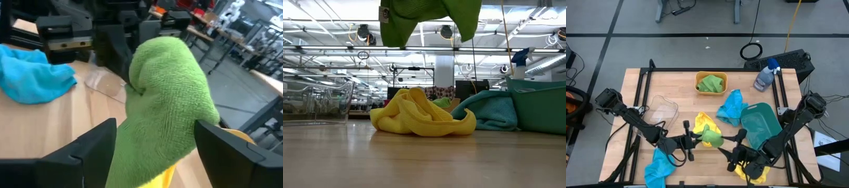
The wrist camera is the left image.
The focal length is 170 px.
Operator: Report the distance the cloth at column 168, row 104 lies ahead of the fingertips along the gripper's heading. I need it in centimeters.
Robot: That'd be 0.9 cm.
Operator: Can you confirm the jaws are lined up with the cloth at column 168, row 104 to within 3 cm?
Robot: Yes
